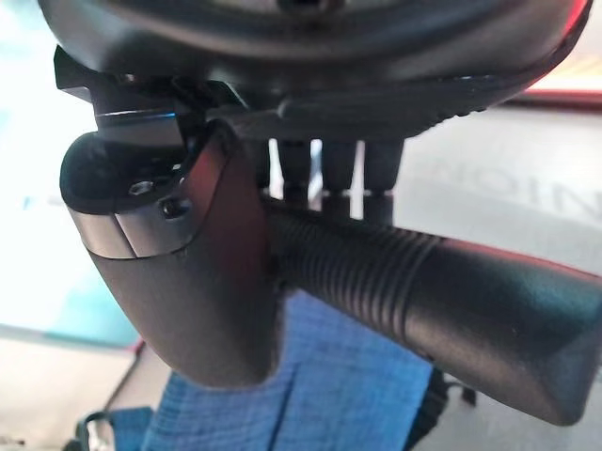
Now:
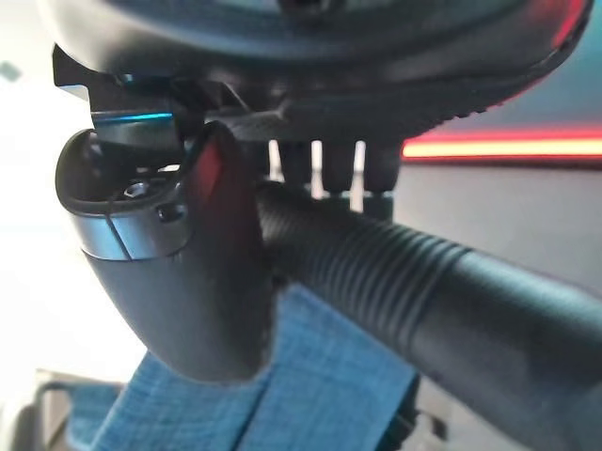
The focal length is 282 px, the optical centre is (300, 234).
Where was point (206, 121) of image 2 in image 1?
on the gripper
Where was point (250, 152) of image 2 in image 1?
on the gripper
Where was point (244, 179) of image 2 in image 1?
on the gripper
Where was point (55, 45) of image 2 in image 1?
on the gripper
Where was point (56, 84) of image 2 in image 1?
on the gripper
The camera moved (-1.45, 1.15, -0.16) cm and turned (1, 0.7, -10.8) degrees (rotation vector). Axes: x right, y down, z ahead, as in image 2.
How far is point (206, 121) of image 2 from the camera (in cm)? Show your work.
Match in image 1: it moves with the camera, so can't triangulate
Depth by eye ≈ 6.6 cm
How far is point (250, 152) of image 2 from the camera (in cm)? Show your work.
Match in image 1: it moves with the camera, so can't triangulate
Depth by eye ≈ 10.9 cm
